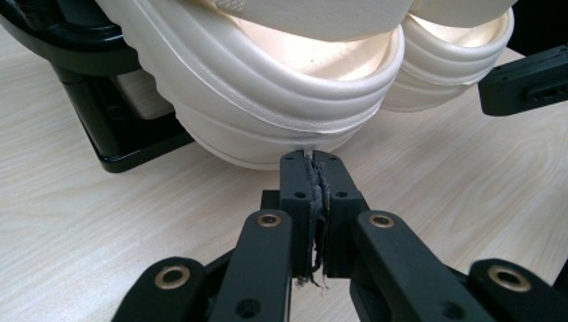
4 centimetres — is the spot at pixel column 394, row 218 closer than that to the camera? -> no
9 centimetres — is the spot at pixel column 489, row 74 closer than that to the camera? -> no
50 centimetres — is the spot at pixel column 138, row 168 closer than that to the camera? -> yes
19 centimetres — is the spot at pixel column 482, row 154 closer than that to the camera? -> no
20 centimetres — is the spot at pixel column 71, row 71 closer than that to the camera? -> yes
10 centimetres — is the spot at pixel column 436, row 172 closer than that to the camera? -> no
